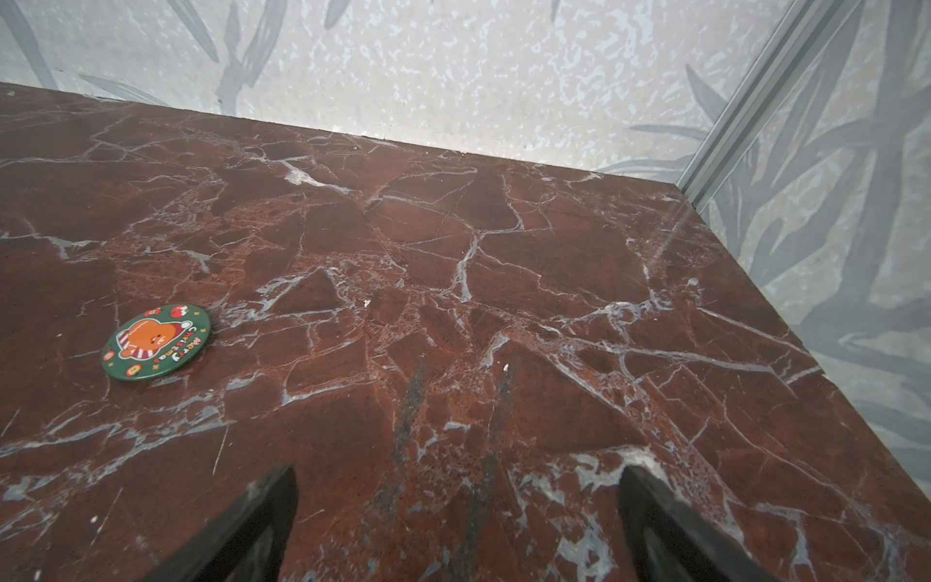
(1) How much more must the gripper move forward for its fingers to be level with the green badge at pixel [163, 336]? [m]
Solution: The green badge at pixel [163, 336]: 0.093 meters.
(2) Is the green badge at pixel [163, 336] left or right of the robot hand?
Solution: Left.
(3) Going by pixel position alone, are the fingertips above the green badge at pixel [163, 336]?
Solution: No.
